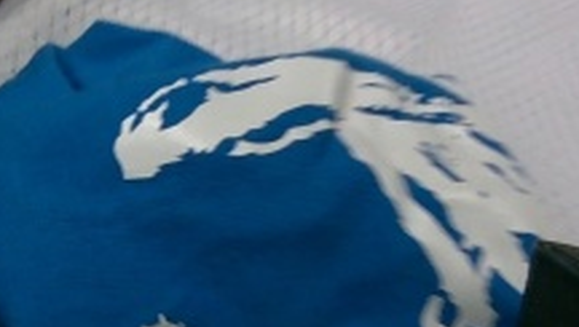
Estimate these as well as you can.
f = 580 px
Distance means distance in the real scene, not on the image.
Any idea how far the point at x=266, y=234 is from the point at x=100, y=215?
3 cm.

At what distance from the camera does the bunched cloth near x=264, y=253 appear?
10 cm.

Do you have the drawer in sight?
No.

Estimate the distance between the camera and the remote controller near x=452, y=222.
Not in this picture.

